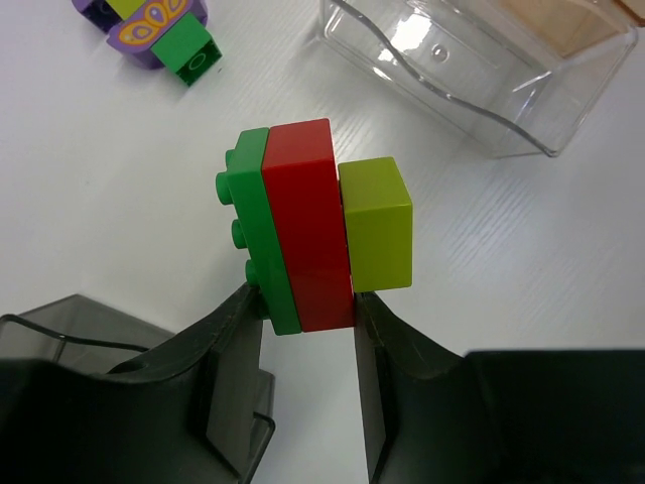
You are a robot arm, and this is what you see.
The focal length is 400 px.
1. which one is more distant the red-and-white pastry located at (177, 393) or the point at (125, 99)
No red-and-white pastry in view, so I can't say.
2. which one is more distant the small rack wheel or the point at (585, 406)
I'd need a view that shows the small rack wheel, and this one doesn't.
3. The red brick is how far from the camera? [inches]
4.4 in.
